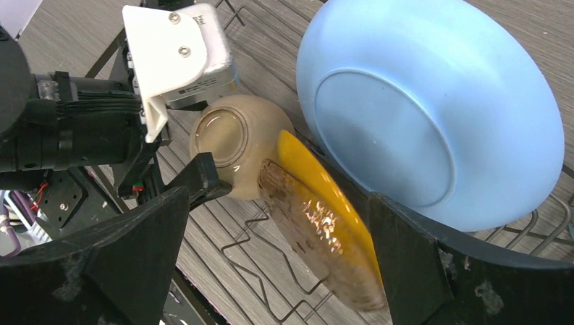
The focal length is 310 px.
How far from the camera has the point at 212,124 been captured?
0.983ft

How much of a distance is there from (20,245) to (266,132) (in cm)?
45.1

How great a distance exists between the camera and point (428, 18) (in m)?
0.153

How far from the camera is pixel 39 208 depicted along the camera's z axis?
1.511 feet

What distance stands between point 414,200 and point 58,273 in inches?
8.48

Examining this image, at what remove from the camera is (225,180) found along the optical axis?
29.8cm

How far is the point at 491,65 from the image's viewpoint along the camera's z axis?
5.65 inches

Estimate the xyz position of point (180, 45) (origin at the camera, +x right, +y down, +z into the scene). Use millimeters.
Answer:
(-50, -55, 146)

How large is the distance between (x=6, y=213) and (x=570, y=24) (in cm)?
76.3

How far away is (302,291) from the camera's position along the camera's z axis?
33.4 centimetres

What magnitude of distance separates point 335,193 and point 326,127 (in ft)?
0.225

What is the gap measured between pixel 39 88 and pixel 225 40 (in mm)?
108

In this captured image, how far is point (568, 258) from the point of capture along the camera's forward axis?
0.272 meters

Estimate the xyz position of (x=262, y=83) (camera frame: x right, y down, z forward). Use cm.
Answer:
(-3.0, -9.7, 38.4)

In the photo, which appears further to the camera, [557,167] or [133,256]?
[557,167]

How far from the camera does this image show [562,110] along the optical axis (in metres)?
0.289

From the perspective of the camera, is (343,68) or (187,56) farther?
(343,68)

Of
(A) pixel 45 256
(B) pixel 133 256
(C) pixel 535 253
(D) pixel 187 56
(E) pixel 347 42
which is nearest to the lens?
(A) pixel 45 256

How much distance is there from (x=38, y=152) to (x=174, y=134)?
24.5 cm

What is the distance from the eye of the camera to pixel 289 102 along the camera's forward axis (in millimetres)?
369

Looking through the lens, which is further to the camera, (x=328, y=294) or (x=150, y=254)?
(x=328, y=294)

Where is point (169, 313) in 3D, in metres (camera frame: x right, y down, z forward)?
(-0.144, 0.184, 0.378)

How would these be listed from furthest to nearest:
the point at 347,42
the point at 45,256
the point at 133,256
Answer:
the point at 347,42 > the point at 133,256 > the point at 45,256
